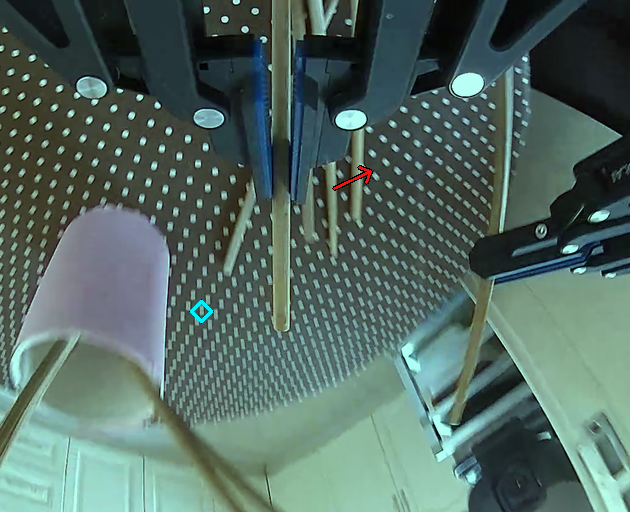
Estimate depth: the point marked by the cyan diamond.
0.255 m.
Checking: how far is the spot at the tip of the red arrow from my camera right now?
0.223 m.
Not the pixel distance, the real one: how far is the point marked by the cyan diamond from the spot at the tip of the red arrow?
0.148 m.
